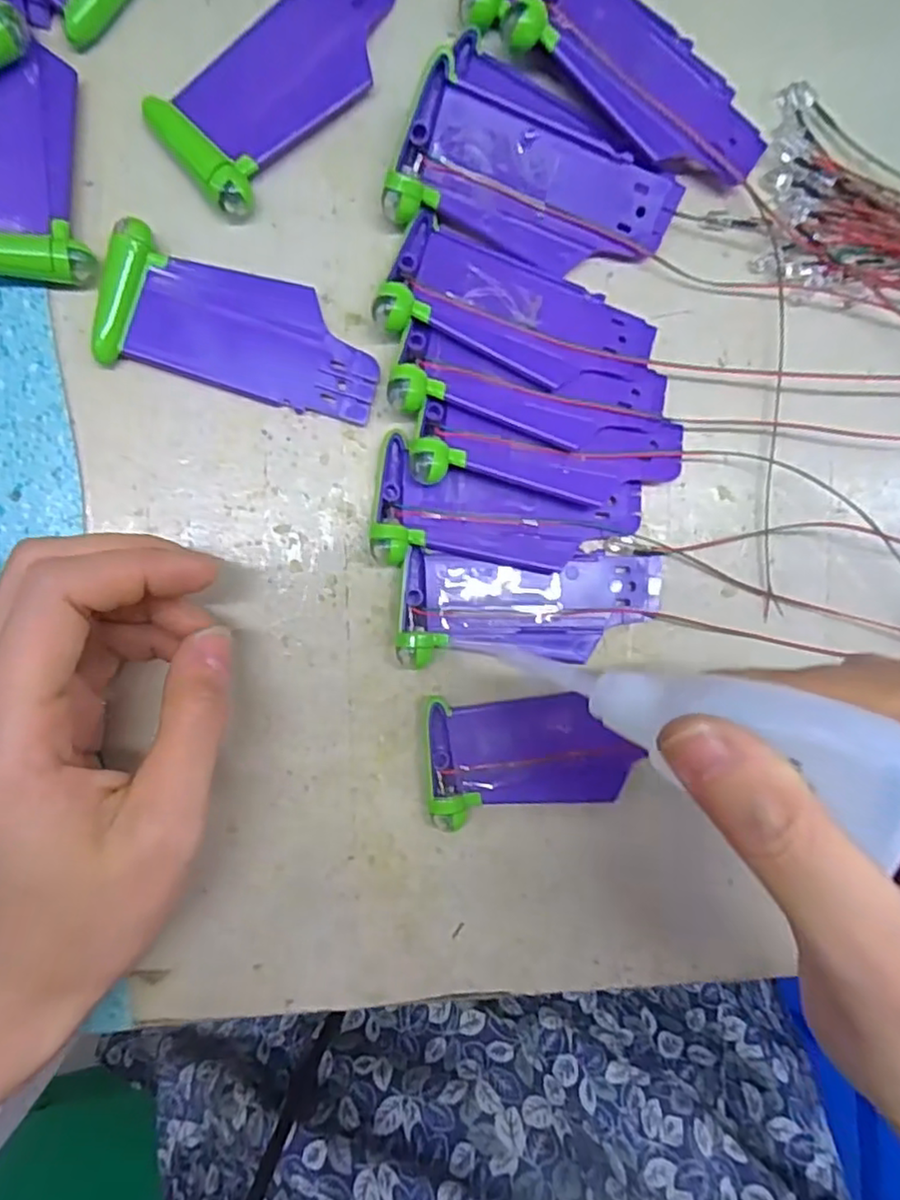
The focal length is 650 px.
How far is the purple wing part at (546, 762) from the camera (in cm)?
22.5
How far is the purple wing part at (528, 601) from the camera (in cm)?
22.3
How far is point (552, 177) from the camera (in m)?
0.204
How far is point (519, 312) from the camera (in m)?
0.209
